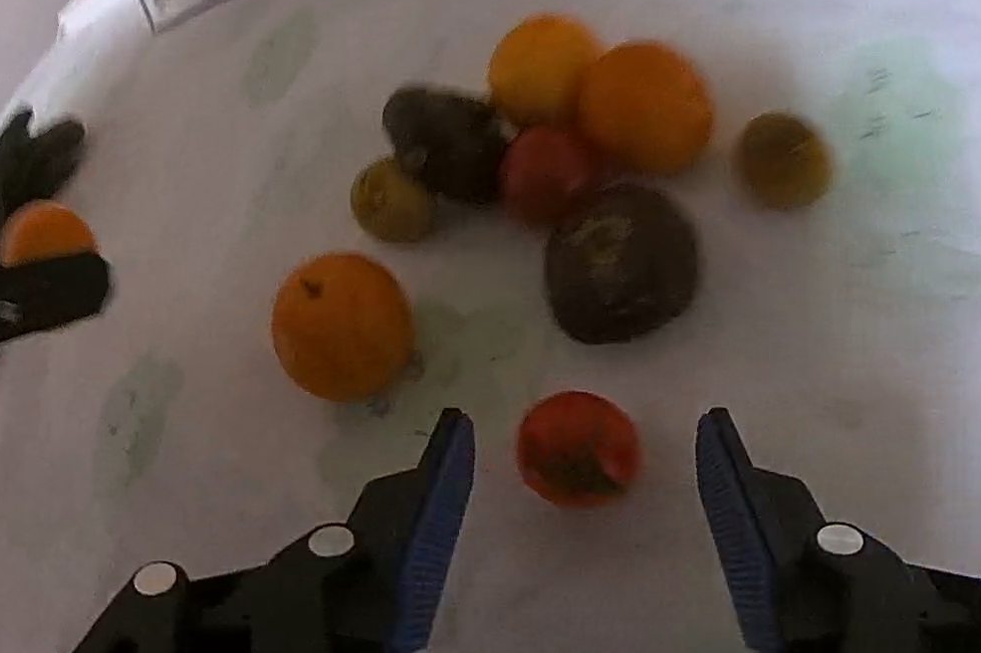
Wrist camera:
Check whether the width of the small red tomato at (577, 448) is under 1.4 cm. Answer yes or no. No.
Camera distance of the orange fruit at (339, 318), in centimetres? 14.2
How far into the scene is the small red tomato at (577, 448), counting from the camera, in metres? 0.120
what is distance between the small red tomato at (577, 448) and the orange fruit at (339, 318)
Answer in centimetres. 6.7
